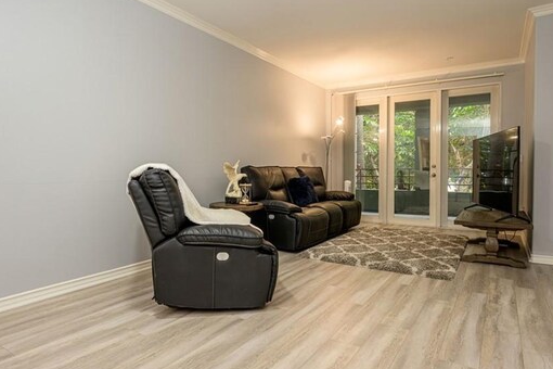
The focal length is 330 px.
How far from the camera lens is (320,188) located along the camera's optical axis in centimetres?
523

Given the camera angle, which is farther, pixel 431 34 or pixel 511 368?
pixel 431 34

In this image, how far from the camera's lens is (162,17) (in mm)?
3297

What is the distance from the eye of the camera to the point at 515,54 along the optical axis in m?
4.52

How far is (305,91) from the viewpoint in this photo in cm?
572

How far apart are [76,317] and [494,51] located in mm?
5530

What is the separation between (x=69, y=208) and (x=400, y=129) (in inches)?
199

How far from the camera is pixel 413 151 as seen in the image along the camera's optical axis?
18.5 feet

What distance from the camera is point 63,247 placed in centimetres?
263

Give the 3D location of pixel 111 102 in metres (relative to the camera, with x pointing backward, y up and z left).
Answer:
(-2.89, 0.70, 1.41)

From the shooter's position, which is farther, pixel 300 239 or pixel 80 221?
pixel 300 239

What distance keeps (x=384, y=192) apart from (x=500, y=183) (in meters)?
2.58

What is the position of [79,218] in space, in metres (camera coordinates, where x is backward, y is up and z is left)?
(-2.71, -0.27, 1.55)

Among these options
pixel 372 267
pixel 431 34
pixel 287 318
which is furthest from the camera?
pixel 431 34

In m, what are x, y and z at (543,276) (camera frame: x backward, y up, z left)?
(-2.90, -0.82, -2.39)

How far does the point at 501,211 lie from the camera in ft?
11.0

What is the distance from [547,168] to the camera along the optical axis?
128 inches

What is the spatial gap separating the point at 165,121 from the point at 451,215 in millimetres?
4714

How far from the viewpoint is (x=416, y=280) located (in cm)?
283

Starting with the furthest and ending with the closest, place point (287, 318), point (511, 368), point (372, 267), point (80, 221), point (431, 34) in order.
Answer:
point (431, 34)
point (372, 267)
point (80, 221)
point (287, 318)
point (511, 368)

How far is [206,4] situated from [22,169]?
2.20 metres

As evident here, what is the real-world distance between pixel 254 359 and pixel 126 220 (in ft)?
6.26

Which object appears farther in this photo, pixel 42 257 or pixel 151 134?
pixel 151 134
